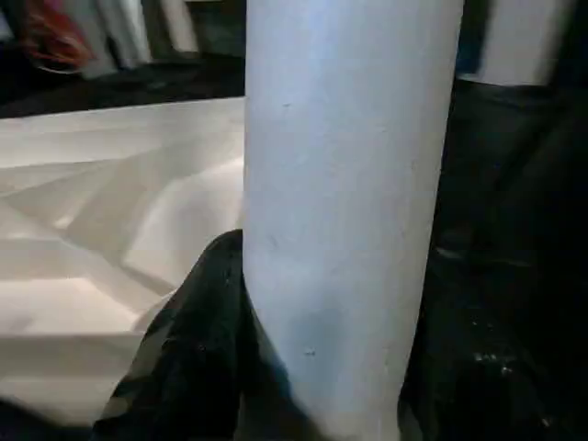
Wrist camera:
From this vantage point, how far off is the point at [528, 283]? I need it in inches. Roughly is fine. -> 9
How far is the point at [344, 418] from where the picture was taken? I need it in inches. Roughly is fine. -> 3
Is the point at [344, 364] more distant from the camera than 6.9 in? -> No
Estimate how far from the lens the point at [294, 388] is. I need it in inches. Roughly is fine. -> 3
